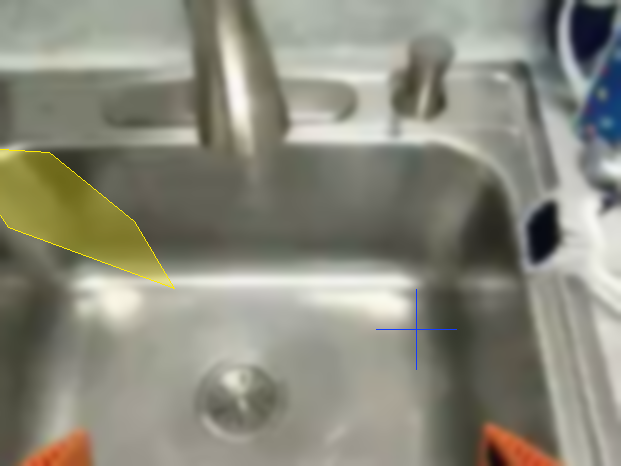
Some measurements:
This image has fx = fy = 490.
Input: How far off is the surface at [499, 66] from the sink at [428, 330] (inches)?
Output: 11.6 inches
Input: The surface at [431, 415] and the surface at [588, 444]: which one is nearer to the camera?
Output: the surface at [588, 444]
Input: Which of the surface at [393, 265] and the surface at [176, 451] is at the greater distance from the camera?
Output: the surface at [393, 265]
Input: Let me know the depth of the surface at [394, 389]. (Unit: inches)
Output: 22.5 inches
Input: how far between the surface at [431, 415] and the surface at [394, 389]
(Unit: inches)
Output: 2.1 inches
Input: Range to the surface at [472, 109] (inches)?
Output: 21.0 inches
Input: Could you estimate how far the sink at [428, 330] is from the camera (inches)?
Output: 23.4 inches
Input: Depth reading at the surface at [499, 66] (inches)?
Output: 22.4 inches
